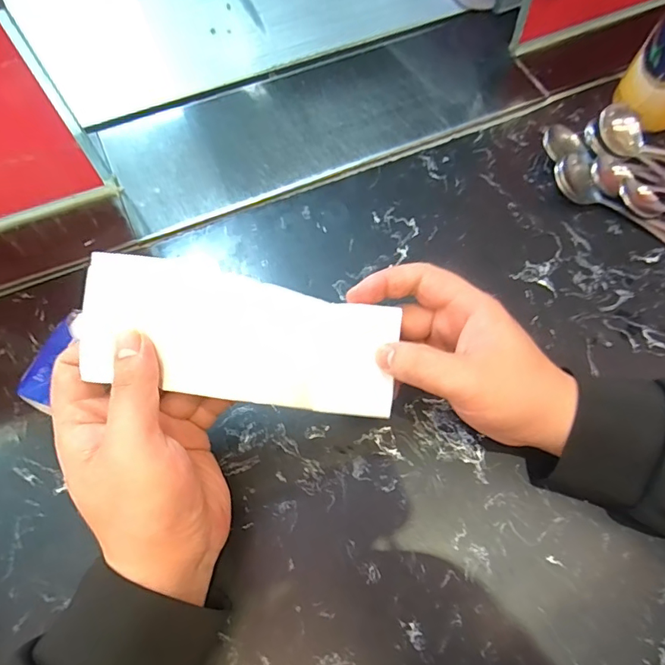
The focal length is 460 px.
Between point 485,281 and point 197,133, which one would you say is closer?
point 485,281

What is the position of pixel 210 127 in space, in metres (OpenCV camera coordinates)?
(-0.109, -0.183, 0.468)

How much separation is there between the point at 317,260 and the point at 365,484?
0.194m

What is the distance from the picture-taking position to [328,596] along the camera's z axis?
0.285 meters

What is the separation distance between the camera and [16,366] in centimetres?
37.3

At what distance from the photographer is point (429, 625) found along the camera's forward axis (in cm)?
27.4

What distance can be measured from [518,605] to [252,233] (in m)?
0.356

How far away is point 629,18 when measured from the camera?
1.633ft

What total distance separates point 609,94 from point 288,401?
0.447 metres

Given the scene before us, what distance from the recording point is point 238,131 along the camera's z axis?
46.7 centimetres

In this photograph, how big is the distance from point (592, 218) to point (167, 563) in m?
0.428

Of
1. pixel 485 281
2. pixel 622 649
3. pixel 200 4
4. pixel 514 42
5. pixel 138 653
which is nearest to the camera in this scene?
pixel 138 653

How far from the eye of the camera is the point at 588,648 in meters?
0.261

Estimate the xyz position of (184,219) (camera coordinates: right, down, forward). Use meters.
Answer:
(-0.125, -0.092, 0.426)

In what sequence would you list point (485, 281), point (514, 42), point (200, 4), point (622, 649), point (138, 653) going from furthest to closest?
point (200, 4) > point (514, 42) > point (485, 281) > point (622, 649) > point (138, 653)

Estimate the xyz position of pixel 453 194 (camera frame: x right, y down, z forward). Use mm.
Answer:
(111, -121, 433)

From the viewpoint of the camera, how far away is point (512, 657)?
0.858 ft

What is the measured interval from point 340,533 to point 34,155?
14.47 inches

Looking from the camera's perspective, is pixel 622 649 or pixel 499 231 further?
pixel 499 231

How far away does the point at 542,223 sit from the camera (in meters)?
0.416

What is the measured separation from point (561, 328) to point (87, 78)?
48.8cm

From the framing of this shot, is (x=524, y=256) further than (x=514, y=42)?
No

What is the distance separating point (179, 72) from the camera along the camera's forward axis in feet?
1.675
